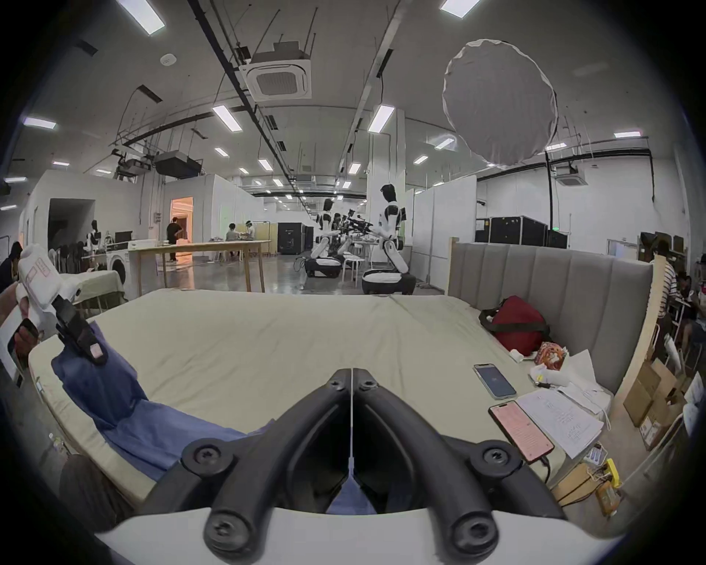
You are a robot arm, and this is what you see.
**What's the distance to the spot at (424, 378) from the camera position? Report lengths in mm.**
450 mm.

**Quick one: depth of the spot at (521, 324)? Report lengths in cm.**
52.7 cm.

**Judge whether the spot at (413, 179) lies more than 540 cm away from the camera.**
Yes.

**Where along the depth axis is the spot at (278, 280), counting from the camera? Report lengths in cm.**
381.6 cm.

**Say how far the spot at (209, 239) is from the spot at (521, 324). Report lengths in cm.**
765.0 cm.

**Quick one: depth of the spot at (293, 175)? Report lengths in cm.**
784.8 cm.

